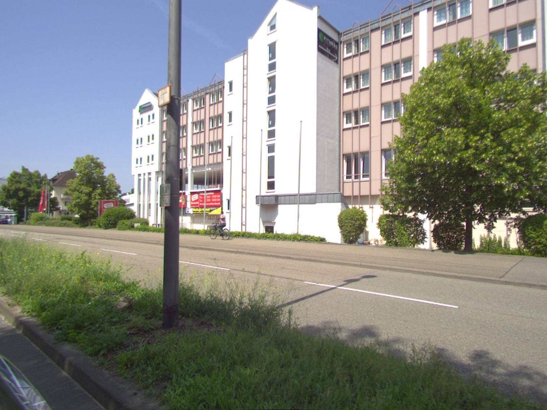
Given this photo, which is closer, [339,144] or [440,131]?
[440,131]

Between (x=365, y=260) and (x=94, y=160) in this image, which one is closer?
(x=365, y=260)

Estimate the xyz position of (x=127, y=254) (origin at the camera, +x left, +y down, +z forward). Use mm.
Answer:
(6154, 2010, 14497)

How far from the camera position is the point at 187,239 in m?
23.0

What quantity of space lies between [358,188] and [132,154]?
38.5m

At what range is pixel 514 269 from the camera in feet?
32.0

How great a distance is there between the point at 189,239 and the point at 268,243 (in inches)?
259

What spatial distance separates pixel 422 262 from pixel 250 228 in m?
20.5

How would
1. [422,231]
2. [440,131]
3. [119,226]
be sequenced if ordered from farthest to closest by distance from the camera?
[119,226]
[422,231]
[440,131]

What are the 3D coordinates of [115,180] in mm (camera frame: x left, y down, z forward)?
(20887, -3203, 45611)

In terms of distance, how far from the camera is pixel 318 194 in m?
25.6

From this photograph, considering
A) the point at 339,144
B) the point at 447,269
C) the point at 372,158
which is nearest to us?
the point at 447,269

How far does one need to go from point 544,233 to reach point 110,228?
120 ft

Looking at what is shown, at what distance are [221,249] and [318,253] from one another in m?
4.92

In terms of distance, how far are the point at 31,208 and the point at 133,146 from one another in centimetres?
2767

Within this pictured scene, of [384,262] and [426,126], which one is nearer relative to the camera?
[384,262]

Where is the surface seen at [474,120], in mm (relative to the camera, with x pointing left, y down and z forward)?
(-7732, -3168, 12944)

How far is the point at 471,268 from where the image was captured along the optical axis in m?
10.1

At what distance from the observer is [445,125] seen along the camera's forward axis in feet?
45.1

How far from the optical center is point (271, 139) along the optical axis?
29.1 meters

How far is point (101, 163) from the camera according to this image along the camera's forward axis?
149 ft

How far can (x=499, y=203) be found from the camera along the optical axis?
13001mm

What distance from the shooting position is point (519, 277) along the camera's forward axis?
28.4 ft
